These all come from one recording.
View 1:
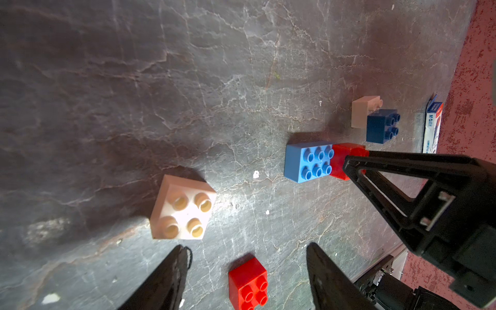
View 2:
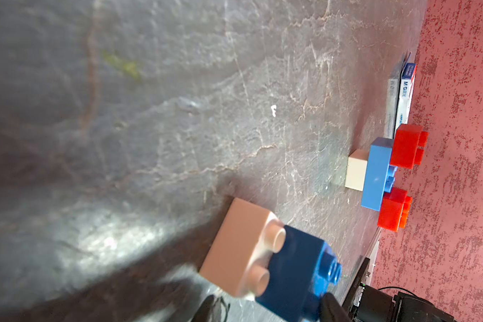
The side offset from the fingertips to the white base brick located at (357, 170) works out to 3.6 inches right.
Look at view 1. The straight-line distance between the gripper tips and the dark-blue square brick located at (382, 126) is 8.2 inches.
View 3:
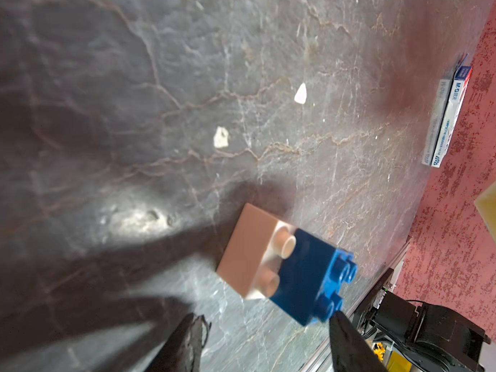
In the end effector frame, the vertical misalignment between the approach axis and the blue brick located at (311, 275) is 0.6 inches up.
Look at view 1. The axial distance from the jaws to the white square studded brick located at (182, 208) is 0.6 inches.
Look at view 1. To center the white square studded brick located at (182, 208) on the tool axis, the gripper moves 1.5 inches left and 0.6 inches up.
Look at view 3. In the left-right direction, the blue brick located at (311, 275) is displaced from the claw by 0.7 inches right.
